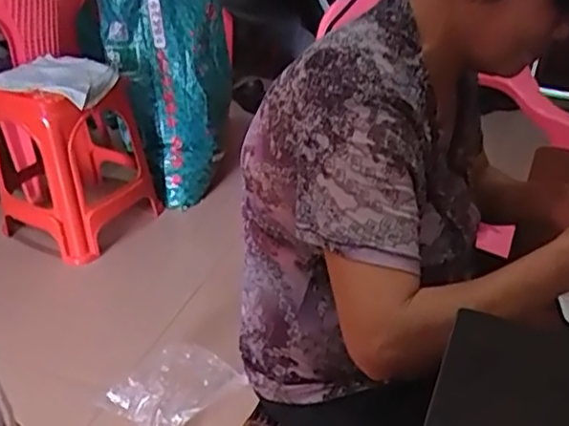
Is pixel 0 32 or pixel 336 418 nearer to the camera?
pixel 336 418

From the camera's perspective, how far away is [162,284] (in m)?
1.793

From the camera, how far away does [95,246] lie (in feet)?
5.282

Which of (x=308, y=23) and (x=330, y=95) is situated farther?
(x=308, y=23)

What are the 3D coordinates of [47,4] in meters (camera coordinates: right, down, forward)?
(-0.607, -0.536, 1.723)

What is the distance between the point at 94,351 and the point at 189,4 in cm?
92.3

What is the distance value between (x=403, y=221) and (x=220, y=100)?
1233 millimetres

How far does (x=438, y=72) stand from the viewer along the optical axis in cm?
76.4

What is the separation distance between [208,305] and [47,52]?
2.488 feet

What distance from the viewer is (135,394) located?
3.954 ft

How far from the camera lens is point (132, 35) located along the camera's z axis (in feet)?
5.517

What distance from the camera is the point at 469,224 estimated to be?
0.787 meters

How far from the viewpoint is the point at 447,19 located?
2.301ft

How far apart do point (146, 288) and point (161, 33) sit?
2.185 feet

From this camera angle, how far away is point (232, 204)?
1770 mm

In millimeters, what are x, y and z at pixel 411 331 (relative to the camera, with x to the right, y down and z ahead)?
(112, 105, 581)

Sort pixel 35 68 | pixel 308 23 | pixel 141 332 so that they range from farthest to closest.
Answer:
pixel 308 23 > pixel 141 332 > pixel 35 68

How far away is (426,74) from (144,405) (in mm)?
818

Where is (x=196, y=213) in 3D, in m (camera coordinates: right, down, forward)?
(-0.239, 0.001, 1.812)

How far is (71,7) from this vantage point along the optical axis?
1827 mm

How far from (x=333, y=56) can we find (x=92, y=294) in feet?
4.350

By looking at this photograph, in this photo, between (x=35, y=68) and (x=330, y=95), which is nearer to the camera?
(x=330, y=95)

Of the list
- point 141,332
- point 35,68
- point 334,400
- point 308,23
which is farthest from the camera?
point 308,23
